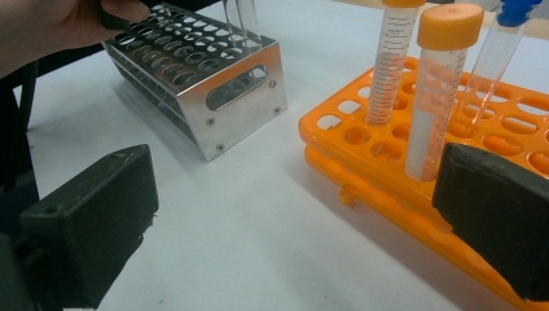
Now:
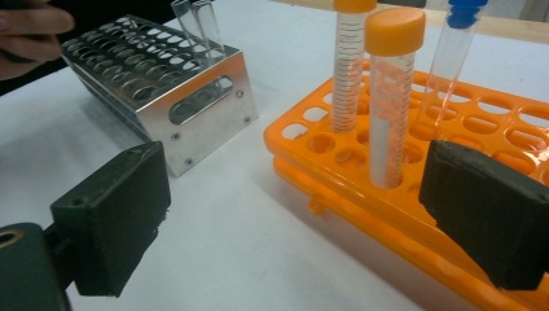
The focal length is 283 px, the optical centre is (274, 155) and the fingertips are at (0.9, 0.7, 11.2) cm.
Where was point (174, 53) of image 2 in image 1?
[211, 41]
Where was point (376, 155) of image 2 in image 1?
[414, 148]
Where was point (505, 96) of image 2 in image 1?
[545, 97]
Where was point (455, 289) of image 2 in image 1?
[484, 282]
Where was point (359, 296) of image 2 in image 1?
[386, 284]
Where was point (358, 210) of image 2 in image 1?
[389, 201]
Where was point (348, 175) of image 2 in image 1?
[383, 167]
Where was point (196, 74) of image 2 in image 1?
[233, 62]
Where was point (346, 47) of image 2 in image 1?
[390, 41]
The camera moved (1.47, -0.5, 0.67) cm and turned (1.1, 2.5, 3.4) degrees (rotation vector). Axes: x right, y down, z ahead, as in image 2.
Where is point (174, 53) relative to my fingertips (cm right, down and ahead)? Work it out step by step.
In image 1: (211, 41)
Lens distortion: small
With the camera's turn undone = (211, 41) rotated by (-1.1, -2.5, -3.4) degrees = (192, 50)
Parallax in x = 192 - 174 = 18 px
Pixels from centre = 192 - 274 = -82 px
Depth = (focal length × move right - pixels from centre × move ahead) / parallax = (283 × 1.47 - (-82) × 0.67) / 18 = (416.01 - (-54.94)) / 18 = 470.95 / 18 = 26.2 cm
Right of the camera = (x - centre x) × depth / focal length = (174 - 274) × 26.2 / 283 = -9.3 cm
Down from the camera = (y - centre y) × depth / focal length = (53 - 155) × 26.2 / 283 = -9.4 cm
Offset = (right, down, depth) - fingertips = (-9.3, -9.4, 26.2) - (0.9, 0.7, 11.2) = (-10.2, -10.1, 15.0) cm
Between the fingers? no
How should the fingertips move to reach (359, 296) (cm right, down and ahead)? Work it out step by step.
In image 1: (386, 284)
Lens distortion: small
With the camera's turn undone = (386, 284) rotated by (-1.1, -2.5, -3.4) degrees = (380, 282)
Parallax in x = 380 - 359 = 21 px
Pixels from centre = 380 - 274 = 106 px
Depth = (focal length × move right - pixels from centre × move ahead) / parallax = (283 × 1.47 - 106 × 0.67) / 21 = (416.01 - 71.02) / 21 = 344.99 / 21 = 16.4 cm
Right of the camera = (x - centre x) × depth / focal length = (359 - 274) × 16.4 / 283 = 4.9 cm
Down from the camera = (y - centre y) × depth / focal length = (296 - 155) × 16.4 / 283 = 8.2 cm
Offset = (right, down, depth) - fingertips = (4.9, 8.2, 16.4) - (0.9, 0.7, 11.2) = (4.0, 7.5, 5.2) cm
Between the fingers? no
